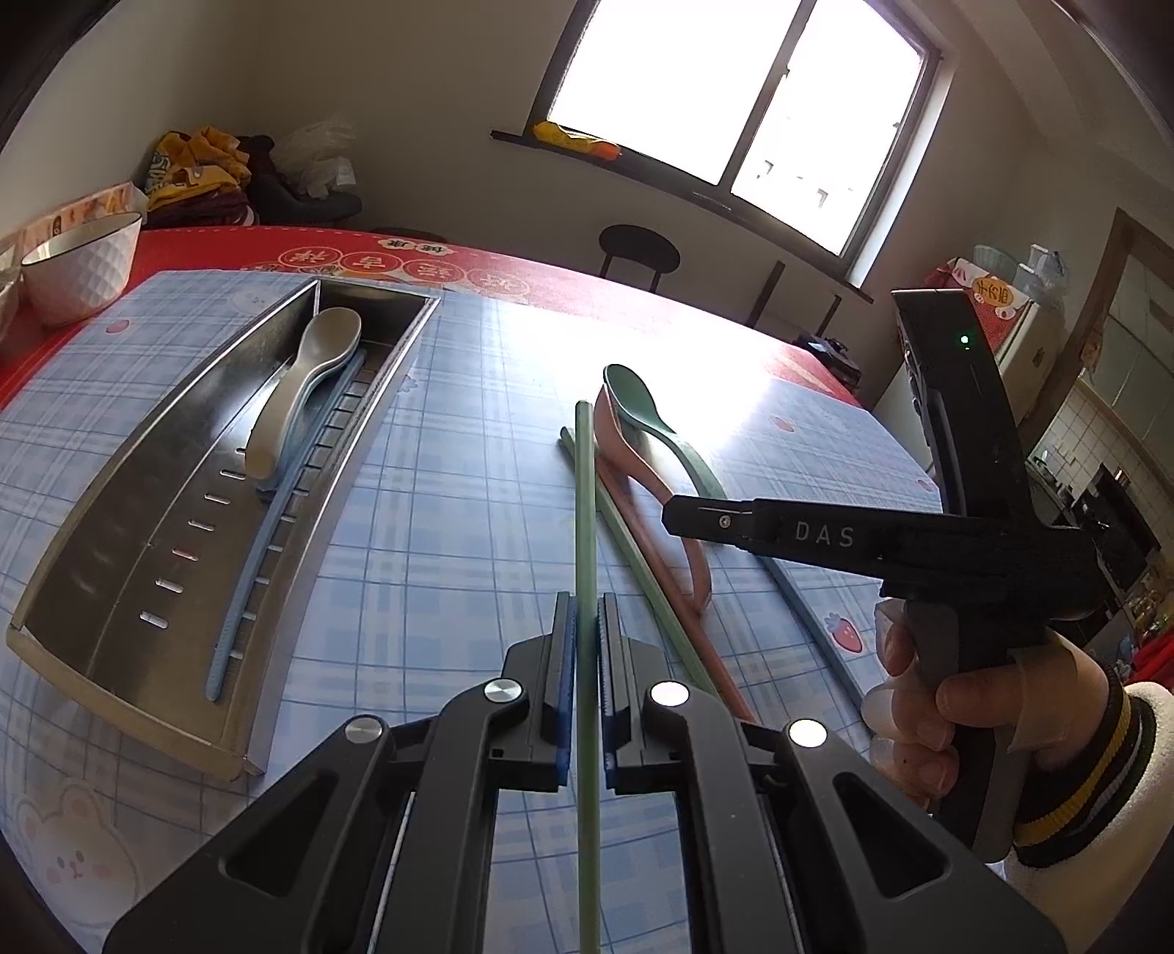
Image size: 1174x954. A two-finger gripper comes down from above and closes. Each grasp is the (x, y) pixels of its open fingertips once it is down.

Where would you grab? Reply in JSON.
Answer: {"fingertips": [[251, 426], [326, 436]]}

